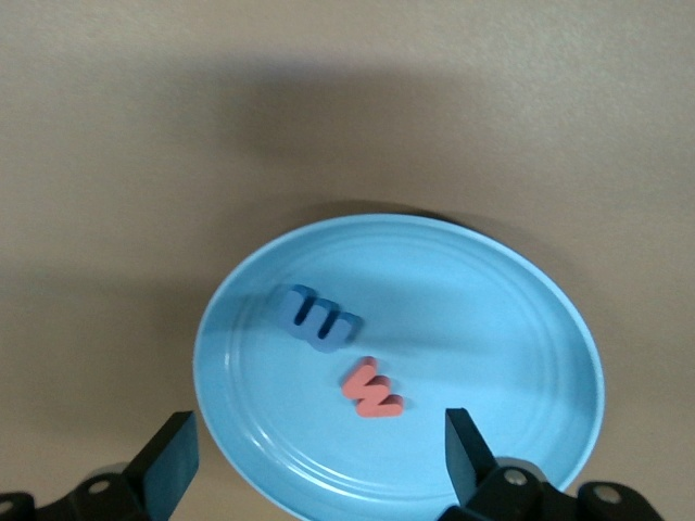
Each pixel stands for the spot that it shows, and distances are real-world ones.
Question: I'm wondering how far the spot at x=200, y=301 is from the spot at x=102, y=41.
Answer: ~13.0 cm

Question: Let me know the depth of the spot at x=494, y=166.
Answer: ~17.9 cm

Question: camera to the spot at x=102, y=41 distance pls
Answer: ~18.3 cm

Question: From where this photo was taken, how far away is the spot at x=332, y=315?
Answer: ~21.4 cm

Question: For the log: distance between the spot at x=494, y=166 and the spot at x=48, y=219?
Answer: ~22.8 cm

Question: How far do you reckon the spot at x=665, y=448 is from the spot at x=332, y=315?
Answer: ~18.8 cm

Question: Work out how far the spot at x=665, y=448 is from the camera's viewpoint.
Answer: ~21.8 cm

Question: Taking 51 cm as the threshold, is the spot at x=48, y=219 beyond it from the camera?
Answer: no

